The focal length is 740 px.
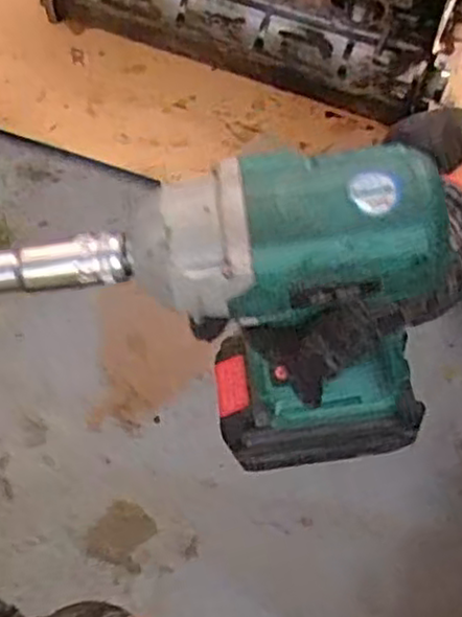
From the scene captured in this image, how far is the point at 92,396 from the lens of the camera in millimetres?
658

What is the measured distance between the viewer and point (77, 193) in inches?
29.83

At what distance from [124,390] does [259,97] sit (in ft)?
1.188

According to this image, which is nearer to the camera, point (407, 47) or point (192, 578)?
point (192, 578)

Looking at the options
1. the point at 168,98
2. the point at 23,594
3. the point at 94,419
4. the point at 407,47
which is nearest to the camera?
the point at 23,594

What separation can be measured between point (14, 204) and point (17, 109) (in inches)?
4.62

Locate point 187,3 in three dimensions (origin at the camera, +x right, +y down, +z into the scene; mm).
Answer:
(-47, -332, 782)

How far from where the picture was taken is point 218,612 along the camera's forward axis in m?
0.587

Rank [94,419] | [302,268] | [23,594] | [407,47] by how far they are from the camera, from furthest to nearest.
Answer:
1. [407,47]
2. [94,419]
3. [23,594]
4. [302,268]

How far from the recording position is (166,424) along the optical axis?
646mm

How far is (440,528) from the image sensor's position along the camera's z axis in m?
0.613

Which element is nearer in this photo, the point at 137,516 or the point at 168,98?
the point at 137,516

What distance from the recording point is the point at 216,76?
0.818m

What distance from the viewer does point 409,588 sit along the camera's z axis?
594mm

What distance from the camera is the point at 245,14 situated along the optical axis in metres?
0.767

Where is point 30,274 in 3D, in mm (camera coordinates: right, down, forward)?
(-82, -14, 307)

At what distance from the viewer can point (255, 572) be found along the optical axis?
0.599 meters

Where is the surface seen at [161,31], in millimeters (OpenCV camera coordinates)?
(-78, -310, 808)

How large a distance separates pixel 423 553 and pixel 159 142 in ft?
1.538

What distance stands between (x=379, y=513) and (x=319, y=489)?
0.052 metres

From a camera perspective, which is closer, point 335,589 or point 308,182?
point 308,182

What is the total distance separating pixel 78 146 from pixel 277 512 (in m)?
0.423

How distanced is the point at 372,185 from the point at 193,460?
401 mm
